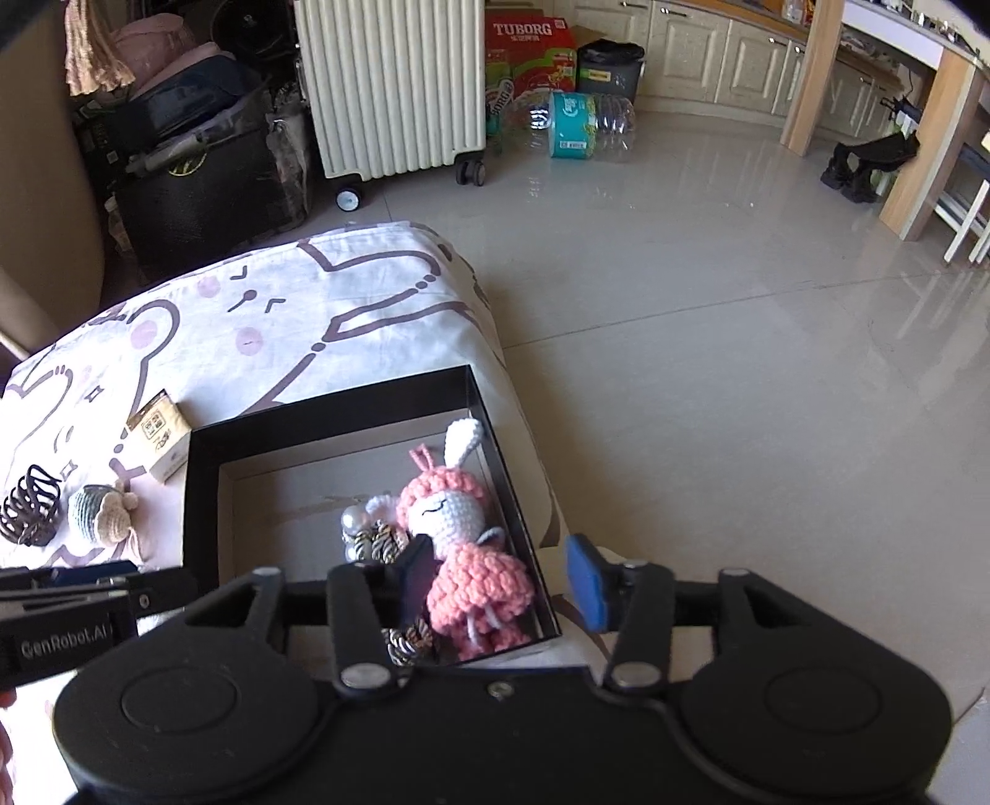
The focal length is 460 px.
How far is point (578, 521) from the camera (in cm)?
49.7
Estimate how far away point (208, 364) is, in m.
0.389
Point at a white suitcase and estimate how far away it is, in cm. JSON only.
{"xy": [393, 73], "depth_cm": 65.6}
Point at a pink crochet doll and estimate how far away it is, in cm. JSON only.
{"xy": [482, 588], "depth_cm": 22.0}
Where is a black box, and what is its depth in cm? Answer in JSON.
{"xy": [317, 457], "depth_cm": 32.2}
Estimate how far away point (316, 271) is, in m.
0.463
